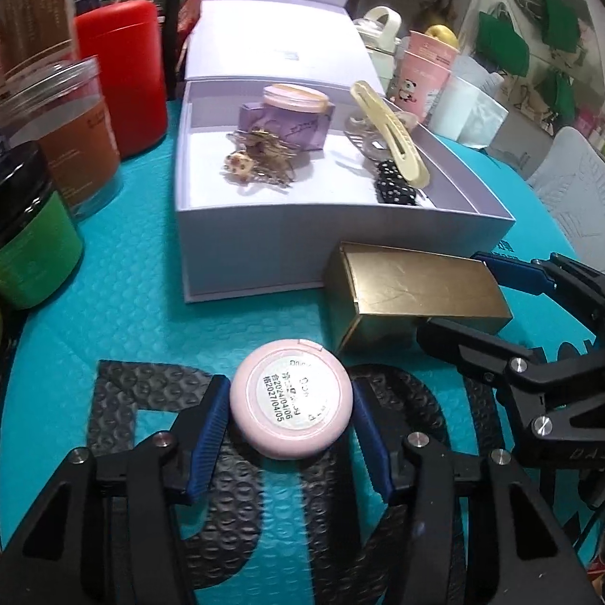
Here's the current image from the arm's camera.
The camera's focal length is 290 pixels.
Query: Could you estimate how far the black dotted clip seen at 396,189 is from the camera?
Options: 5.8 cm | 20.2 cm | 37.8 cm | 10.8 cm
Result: 20.2 cm
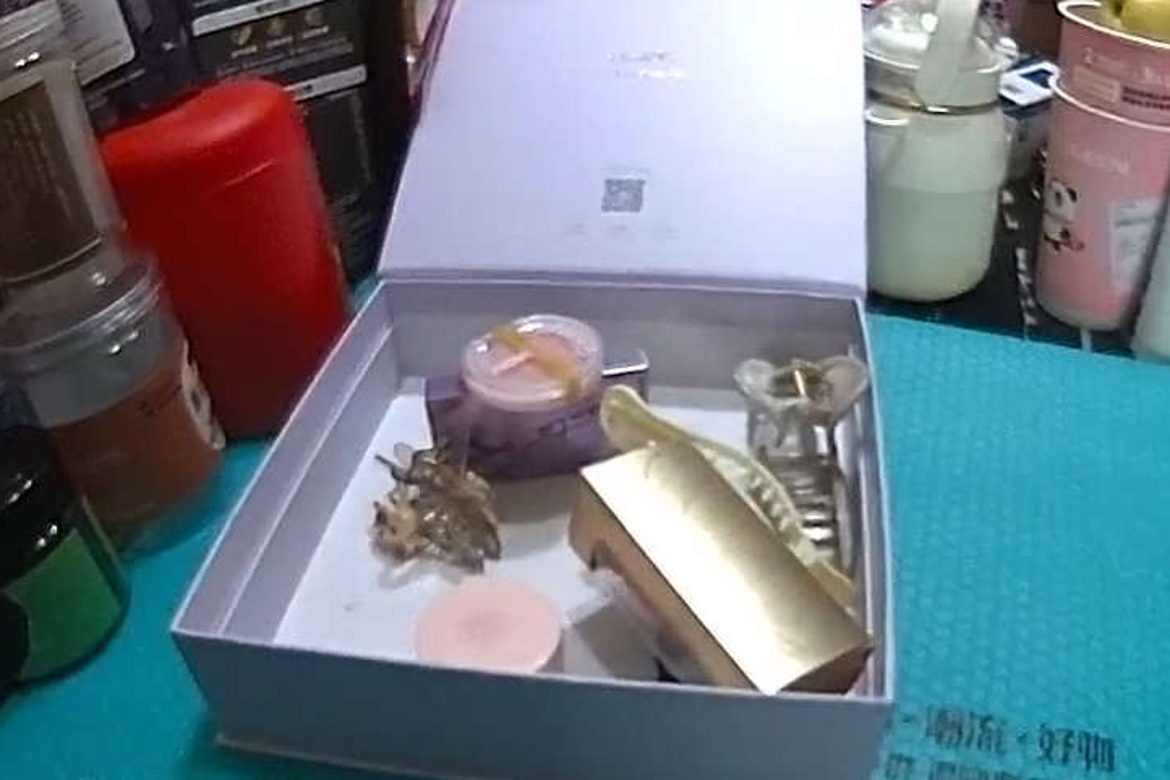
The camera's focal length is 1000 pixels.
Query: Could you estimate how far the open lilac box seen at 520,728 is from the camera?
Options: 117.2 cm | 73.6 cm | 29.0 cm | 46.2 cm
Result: 29.0 cm
